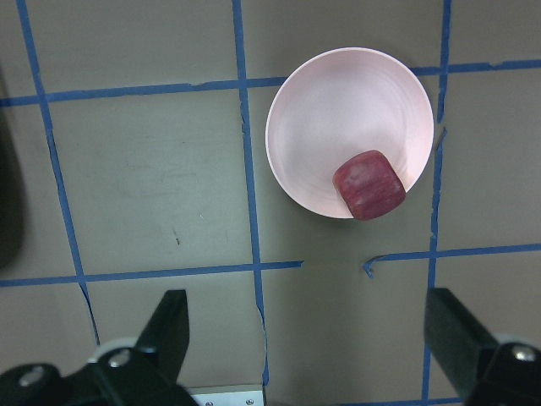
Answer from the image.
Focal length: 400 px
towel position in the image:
not in frame
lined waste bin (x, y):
lined waste bin not found
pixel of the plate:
(338, 110)
